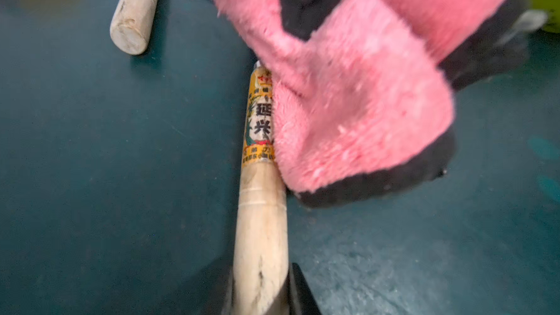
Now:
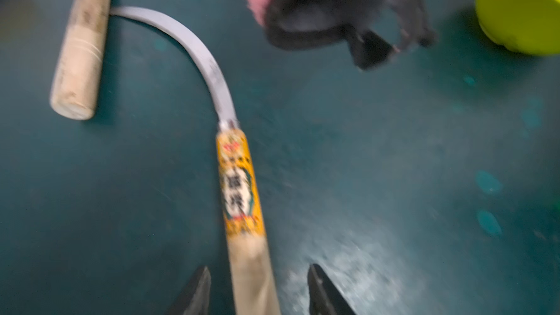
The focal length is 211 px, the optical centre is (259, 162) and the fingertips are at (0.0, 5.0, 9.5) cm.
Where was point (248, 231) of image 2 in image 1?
[268, 156]
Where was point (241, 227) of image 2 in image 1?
[263, 151]
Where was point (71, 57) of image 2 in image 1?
out of view
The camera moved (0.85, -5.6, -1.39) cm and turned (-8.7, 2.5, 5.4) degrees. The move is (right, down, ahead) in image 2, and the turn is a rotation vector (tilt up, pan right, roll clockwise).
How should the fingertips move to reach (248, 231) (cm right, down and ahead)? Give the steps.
Match in image 1: (268, 156)
Lens distortion: small
Without the rotation = (268, 156) rotated by (8.7, -2.5, -5.4) degrees = (257, 123)
Parallax in y = 123 − 231 = -108 px
Pixels from centre = 123 − 162 = -39 px
Depth = (focal length × move down − pixels from centre × move ahead) ÷ parallax = (211 × (-5.6) − (-39) × (-1.39)) ÷ (-108) = (-1181.6 − 54.21) ÷ (-108) = -1235.81 ÷ (-108) = 11.4 cm
Right of the camera ≈ -0.6 cm
Down from the camera ≈ 3.5 cm
From the fingertips = (right, down, depth) − fingertips = (-0.6, 3.5, 11.4) − (0.0, 5.0, 9.5) = (-0.6, -1.5, 1.9) cm
Would the fingertips close on that exact spot? no
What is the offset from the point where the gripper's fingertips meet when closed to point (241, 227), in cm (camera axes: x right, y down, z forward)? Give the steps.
Match in image 1: (263, 151)
Lens distortion: small
Without the rotation = (263, 151) rotated by (8.7, -2.5, -5.4) degrees = (251, 119)
Parallax in y = 119 − 227 = -108 px
Pixels from centre = 119 − 162 = -43 px
Depth = (focal length × move down − pixels from centre × move ahead) ÷ parallax = (211 × (-5.6) − (-43) × (-1.39)) ÷ (-108) = (-1181.6 − 59.77) ÷ (-108) = -1241.37 ÷ (-108) = 11.5 cm
Right of the camera ≈ -1.0 cm
Down from the camera ≈ 3.3 cm
From the fingertips = (right, down, depth) − fingertips = (-1.0, 3.3, 11.5) − (0.0, 5.0, 9.5) = (-1.0, -1.7, 2.0) cm
Would the fingertips close on that exact spot? no
